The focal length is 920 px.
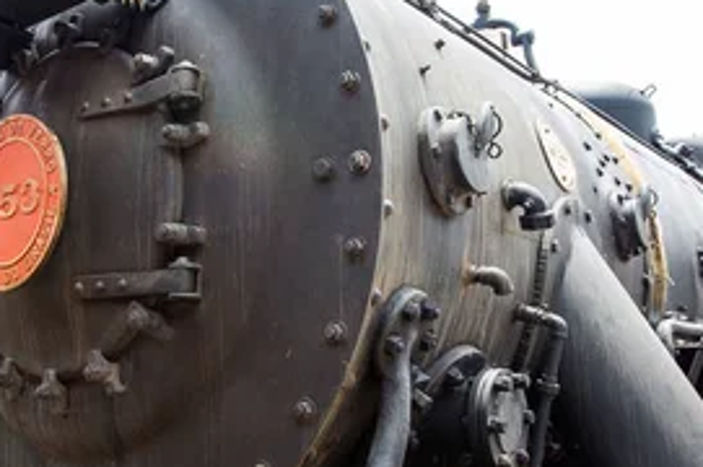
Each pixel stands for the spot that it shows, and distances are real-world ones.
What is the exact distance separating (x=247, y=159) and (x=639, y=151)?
3.45 metres

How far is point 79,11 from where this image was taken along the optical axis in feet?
7.06

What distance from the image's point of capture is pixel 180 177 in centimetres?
195

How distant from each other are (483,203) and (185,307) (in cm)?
85

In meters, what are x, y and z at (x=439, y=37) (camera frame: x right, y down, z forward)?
(0.24, -0.54, 2.58)

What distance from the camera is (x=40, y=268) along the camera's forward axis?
199cm

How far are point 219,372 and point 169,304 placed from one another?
17 centimetres

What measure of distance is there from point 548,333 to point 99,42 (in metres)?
1.45

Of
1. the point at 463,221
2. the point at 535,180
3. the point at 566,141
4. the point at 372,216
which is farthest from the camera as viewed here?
the point at 566,141

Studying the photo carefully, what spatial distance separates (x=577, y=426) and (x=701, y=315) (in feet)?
6.95

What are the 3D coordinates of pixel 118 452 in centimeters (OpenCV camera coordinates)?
(-52, 49, 204)

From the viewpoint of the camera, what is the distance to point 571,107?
394 centimetres

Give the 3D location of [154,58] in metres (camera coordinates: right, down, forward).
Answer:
(-0.43, -0.39, 1.97)

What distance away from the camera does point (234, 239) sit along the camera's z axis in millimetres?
1927

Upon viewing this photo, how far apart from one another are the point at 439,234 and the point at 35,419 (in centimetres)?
103

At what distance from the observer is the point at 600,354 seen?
8.59 feet

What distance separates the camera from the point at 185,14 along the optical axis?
206cm

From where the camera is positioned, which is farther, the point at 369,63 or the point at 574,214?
the point at 574,214

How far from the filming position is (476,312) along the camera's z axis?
2.34 meters

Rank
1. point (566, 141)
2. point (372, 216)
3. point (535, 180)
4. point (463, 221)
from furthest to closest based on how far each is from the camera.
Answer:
point (566, 141) → point (535, 180) → point (463, 221) → point (372, 216)

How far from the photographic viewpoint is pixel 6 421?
88.9 inches

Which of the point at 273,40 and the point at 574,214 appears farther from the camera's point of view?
the point at 574,214

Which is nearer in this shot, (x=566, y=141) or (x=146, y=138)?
(x=146, y=138)
